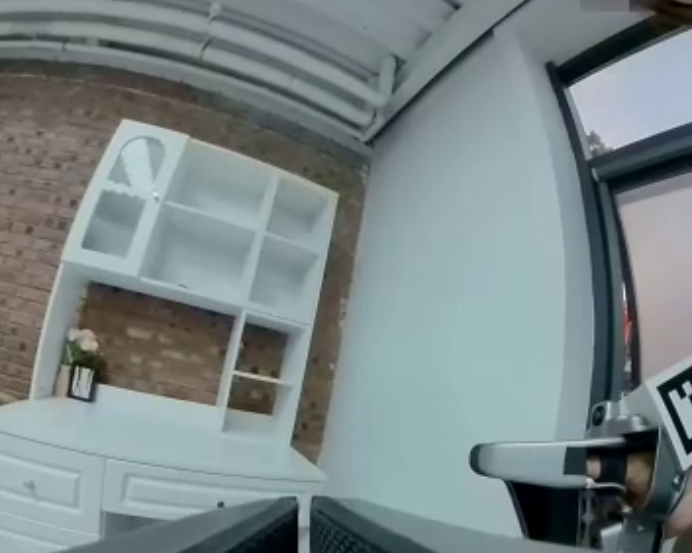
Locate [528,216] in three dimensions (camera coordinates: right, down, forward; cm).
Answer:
(55.0, -20.0, 86.9)

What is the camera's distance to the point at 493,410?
28.71 inches

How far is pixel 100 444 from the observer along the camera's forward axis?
0.513 metres

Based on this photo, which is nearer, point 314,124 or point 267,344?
point 267,344

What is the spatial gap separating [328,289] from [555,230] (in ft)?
3.786

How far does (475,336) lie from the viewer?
890 millimetres

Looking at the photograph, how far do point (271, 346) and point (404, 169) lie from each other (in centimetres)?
117.9

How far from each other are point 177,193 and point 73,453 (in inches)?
44.41

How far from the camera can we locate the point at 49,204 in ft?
3.466

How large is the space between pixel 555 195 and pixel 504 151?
0.317 metres

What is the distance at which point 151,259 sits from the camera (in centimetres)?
109.2

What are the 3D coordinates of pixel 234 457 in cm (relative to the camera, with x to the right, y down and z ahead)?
(-32.2, 51.9, 70.9)

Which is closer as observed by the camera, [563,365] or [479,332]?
[563,365]

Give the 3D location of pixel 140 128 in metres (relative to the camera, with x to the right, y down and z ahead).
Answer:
(-0.821, -0.672, 1.064)

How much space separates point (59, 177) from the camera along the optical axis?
110.8cm

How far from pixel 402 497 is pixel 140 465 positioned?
85.6 cm

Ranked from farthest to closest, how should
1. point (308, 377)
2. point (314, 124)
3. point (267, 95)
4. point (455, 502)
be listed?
1. point (314, 124)
2. point (267, 95)
3. point (308, 377)
4. point (455, 502)

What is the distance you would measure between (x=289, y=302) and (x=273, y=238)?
359 millimetres

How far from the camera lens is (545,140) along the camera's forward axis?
2.902 feet

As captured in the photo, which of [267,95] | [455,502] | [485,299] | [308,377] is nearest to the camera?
[455,502]

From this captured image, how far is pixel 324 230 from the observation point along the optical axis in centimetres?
141.2

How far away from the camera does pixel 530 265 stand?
0.808m

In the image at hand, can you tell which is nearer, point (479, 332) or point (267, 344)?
point (479, 332)
